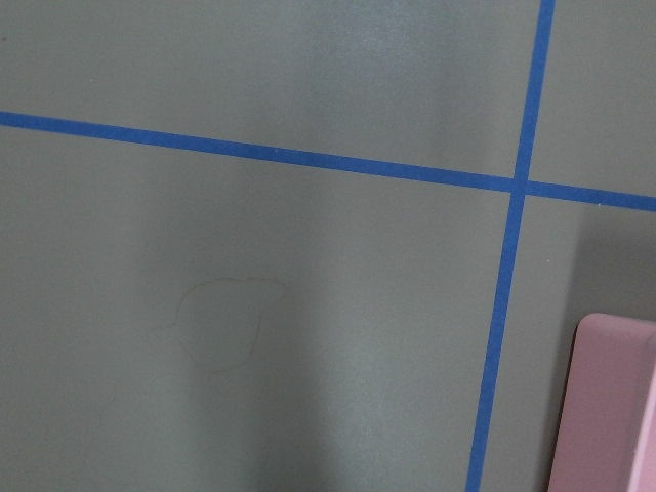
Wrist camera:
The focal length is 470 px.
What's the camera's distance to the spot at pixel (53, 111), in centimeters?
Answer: 34.4 centimeters
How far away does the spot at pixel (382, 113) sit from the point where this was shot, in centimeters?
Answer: 33.4 centimeters
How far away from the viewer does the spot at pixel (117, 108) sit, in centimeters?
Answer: 34.2 centimeters
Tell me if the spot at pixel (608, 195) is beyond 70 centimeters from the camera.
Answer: no
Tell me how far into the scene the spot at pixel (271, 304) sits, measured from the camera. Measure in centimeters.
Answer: 34.2 centimeters
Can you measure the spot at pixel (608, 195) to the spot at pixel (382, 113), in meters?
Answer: 0.167 meters
